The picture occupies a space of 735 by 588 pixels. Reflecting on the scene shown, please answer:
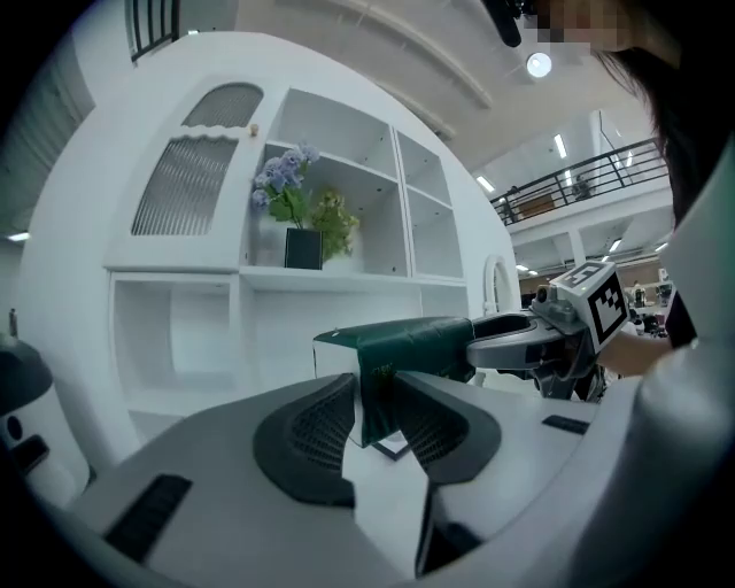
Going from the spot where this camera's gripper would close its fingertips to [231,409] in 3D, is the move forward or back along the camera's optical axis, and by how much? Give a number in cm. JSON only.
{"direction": "back", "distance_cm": 5.7}

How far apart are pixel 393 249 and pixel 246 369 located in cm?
48.0

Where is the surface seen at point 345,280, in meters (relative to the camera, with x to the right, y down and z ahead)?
(-0.057, -0.024, 0.403)

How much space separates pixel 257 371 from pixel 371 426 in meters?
0.476

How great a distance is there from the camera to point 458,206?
1.180m

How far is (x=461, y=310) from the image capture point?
0.627 m

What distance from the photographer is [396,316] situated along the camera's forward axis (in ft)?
2.381

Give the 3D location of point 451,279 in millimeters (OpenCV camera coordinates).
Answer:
(289, -40, 571)

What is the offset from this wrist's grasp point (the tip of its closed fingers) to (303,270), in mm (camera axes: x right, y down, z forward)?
(-139, -95, 224)

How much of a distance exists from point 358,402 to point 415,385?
0.129 ft

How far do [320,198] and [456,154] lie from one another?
19.507ft

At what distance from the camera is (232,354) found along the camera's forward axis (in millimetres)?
252

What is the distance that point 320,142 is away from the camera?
1.943 feet

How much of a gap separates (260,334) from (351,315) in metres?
0.314

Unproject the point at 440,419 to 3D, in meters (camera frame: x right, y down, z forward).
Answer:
(0.031, 0.057, 0.063)

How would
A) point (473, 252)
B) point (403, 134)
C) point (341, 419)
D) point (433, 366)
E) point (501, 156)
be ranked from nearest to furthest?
1. point (341, 419)
2. point (433, 366)
3. point (403, 134)
4. point (473, 252)
5. point (501, 156)

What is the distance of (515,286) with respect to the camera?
1694 mm

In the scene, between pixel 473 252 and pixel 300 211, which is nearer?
pixel 300 211

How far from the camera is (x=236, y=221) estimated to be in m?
0.256

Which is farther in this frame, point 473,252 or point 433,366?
point 473,252

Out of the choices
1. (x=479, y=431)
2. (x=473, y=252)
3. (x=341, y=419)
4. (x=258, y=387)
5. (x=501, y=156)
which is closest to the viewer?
(x=479, y=431)

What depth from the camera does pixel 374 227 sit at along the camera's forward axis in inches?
23.87

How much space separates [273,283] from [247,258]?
85mm

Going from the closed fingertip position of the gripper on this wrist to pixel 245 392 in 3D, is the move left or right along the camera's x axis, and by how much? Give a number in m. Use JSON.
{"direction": "left", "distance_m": 0.236}

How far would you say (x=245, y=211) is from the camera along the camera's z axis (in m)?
0.266

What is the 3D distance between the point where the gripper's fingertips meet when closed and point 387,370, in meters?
0.008

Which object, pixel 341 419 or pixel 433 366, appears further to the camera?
pixel 433 366
